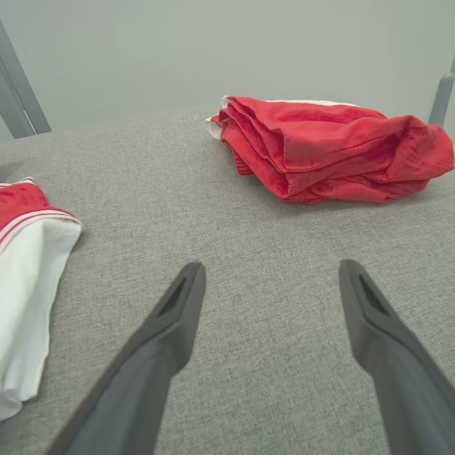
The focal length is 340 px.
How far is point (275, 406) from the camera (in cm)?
16.0
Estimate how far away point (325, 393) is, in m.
0.16
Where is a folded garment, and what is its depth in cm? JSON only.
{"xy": [328, 147], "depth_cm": 21.1}
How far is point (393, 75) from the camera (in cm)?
82.6
